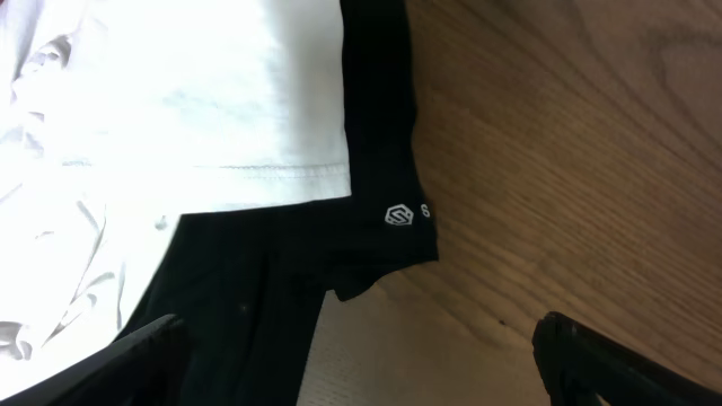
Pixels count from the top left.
(1) The black cloth at <254, 264> — left of the gripper or not? True or false?
Solution: True.
(2) How far apart sideways are the gripper tips and the white cloth at <172, 103>, and in what direction?
Solution: Left by 0.107m.
(3) What distance is the white cloth at <172, 103> from the camera at?
Solution: Approximately 0.204m.
(4) how much up/down does the arm need to go, in the tool frame, to face the white cloth at <172, 103> straight on
Solution: Up by 0.033m.
(5) How far forward is the black cloth at <254, 264>, measured from the fingertips along where the gripper points?
Solution: Approximately 0.115m.
